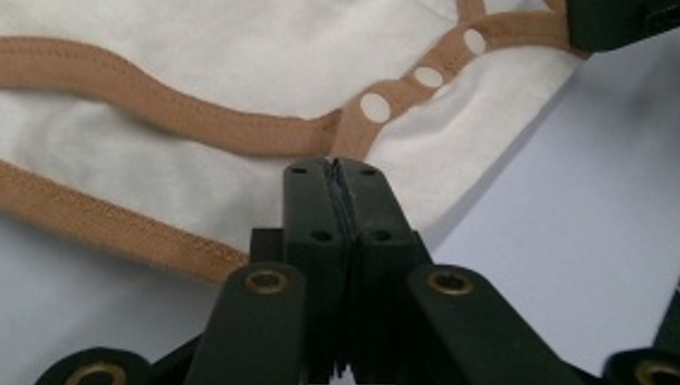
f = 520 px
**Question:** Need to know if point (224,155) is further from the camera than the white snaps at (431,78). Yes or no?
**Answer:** No

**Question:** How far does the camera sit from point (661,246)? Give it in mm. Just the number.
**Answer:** 185

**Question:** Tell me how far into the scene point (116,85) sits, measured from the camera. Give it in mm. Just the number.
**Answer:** 118

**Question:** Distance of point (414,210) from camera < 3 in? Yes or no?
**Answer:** No

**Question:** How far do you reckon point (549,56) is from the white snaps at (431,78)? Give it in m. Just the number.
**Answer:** 0.053

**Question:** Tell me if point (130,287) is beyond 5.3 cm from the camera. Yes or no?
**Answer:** Yes

